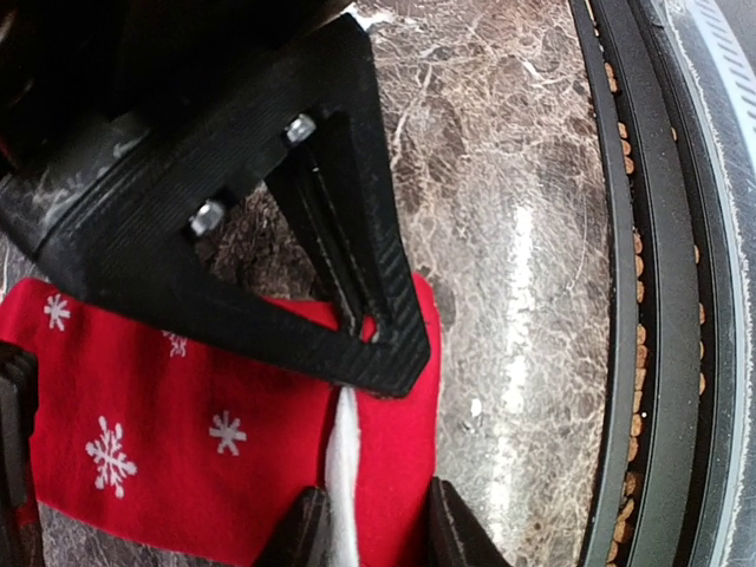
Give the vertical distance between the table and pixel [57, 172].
Approximately 8.5 cm.
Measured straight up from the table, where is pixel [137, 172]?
Approximately 7.9 cm.
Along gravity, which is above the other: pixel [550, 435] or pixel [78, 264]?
Pixel [78, 264].
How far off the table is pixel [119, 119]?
Approximately 8.3 cm.
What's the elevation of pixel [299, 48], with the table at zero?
Approximately 7.2 cm.
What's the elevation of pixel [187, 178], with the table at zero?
Approximately 7.4 cm.
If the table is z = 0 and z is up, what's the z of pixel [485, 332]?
Approximately 0.0 cm.
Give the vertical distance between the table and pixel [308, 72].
Approximately 6.8 cm.
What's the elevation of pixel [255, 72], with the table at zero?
Approximately 7.4 cm.
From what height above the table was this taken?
Approximately 11.5 cm.
